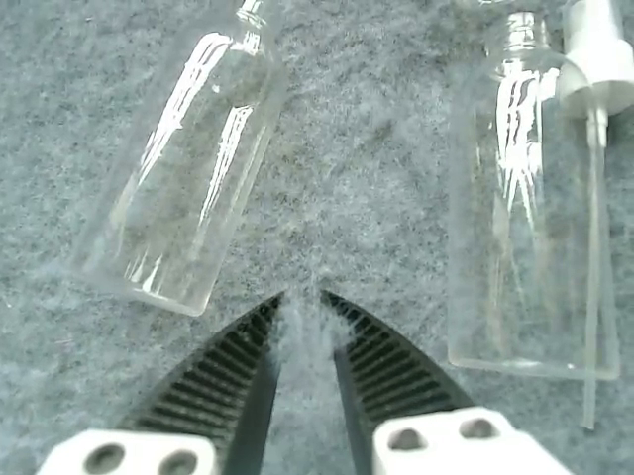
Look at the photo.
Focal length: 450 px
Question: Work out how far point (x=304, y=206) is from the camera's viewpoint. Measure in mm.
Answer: It's about 160mm away.

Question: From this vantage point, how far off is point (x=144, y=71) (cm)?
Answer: Depth: 17.9cm.

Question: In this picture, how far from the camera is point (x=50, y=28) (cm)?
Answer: Maybe 18.8cm.

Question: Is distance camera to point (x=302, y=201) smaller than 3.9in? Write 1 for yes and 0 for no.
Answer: 0

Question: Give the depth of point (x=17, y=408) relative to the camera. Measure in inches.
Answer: That's 5.9in.

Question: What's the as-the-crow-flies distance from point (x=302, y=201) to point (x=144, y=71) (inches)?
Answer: The distance is about 3.3in.

